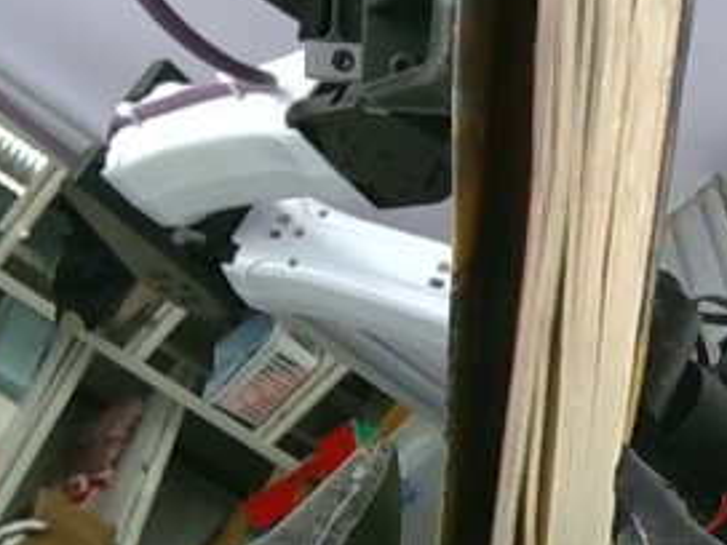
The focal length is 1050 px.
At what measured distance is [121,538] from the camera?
257.3 cm

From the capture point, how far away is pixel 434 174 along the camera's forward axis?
0.41 metres

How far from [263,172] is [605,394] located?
1.376ft

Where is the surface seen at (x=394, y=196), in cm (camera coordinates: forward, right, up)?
(44.6, 1.4, 3.2)

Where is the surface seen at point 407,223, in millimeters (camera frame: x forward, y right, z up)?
(841, 37, 39)

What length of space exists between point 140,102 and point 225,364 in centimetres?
221.8

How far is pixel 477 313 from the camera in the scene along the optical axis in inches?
4.65

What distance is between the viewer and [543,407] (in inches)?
4.41

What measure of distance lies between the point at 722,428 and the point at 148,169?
0.33 meters

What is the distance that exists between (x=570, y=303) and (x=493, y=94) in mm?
23

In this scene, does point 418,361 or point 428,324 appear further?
point 418,361

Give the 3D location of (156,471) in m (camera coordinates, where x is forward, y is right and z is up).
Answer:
(2.791, -0.524, -0.516)

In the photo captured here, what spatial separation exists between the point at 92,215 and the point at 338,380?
214.3 cm

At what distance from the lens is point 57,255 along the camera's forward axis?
8.682 ft

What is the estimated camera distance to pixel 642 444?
0.54 m

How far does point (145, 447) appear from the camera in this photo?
9.412 feet

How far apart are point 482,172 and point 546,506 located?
1.47 inches

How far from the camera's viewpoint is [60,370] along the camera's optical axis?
2.75 metres

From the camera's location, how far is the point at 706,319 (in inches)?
26.15
